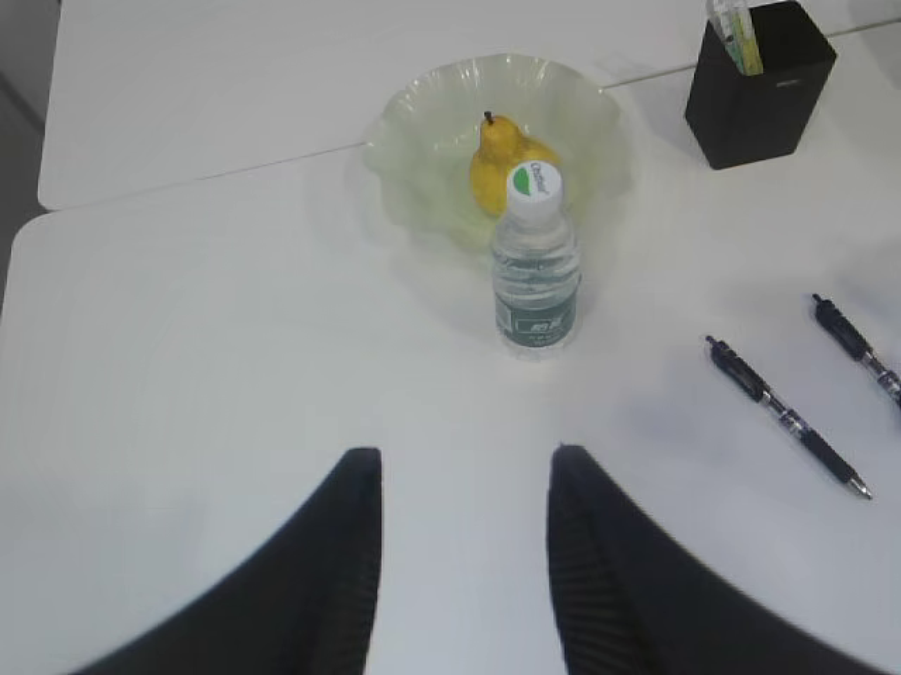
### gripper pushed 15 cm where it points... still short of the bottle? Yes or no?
Yes

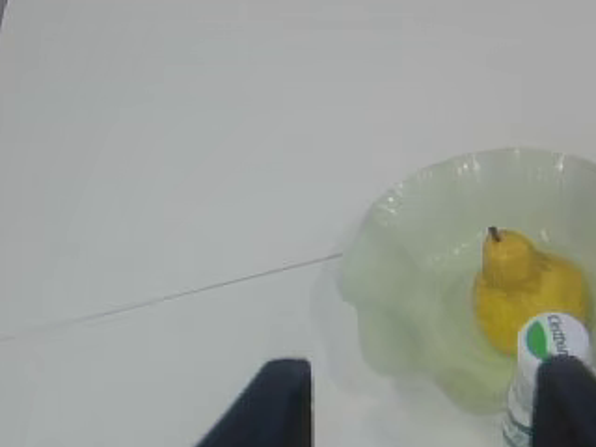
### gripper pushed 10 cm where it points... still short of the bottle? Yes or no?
Yes

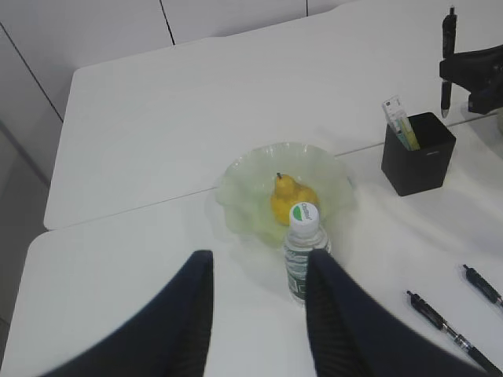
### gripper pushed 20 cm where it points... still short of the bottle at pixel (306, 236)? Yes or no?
Yes

